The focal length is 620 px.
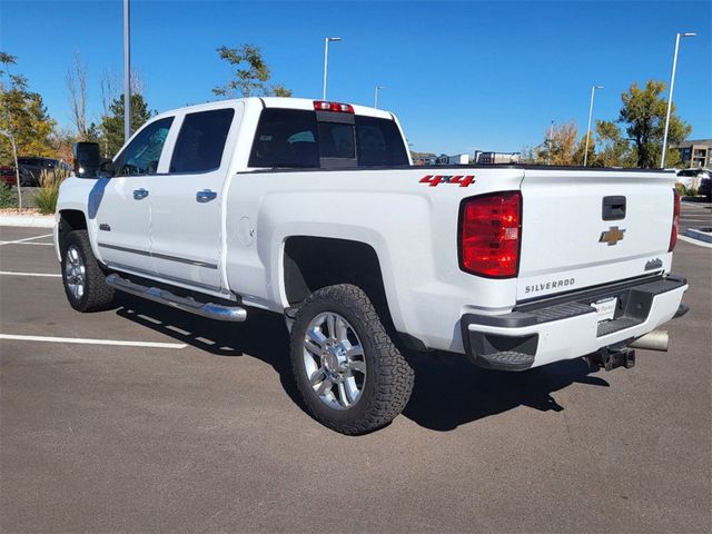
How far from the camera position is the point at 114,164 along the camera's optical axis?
597 centimetres

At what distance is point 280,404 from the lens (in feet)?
13.8

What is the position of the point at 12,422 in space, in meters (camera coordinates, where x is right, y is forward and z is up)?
(-2.13, 3.83, -0.96)

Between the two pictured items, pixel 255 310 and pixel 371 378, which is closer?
pixel 371 378

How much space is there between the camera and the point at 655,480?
326 cm

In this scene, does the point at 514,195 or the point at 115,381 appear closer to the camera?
the point at 514,195

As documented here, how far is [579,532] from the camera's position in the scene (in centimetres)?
278

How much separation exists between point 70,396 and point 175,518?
73.8 inches

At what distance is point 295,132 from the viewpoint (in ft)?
16.1

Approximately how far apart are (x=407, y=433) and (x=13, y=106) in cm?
1826

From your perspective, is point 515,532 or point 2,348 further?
point 2,348

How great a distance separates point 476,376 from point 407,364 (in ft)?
5.12

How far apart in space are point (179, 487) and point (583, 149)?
49.3 meters

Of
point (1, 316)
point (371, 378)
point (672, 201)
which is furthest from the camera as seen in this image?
point (1, 316)

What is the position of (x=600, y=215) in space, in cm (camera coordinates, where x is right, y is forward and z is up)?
(135, 342, 29)

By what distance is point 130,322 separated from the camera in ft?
20.8

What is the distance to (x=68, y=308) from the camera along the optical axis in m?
6.86

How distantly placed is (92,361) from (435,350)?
3.07 meters

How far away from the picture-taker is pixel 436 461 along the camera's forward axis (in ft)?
11.3

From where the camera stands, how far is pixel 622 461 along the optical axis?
3475 mm

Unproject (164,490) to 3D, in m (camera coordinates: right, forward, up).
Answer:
(-0.95, 3.07, -1.11)

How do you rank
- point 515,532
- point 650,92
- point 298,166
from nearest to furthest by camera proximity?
point 515,532, point 298,166, point 650,92

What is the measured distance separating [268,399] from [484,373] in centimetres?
177
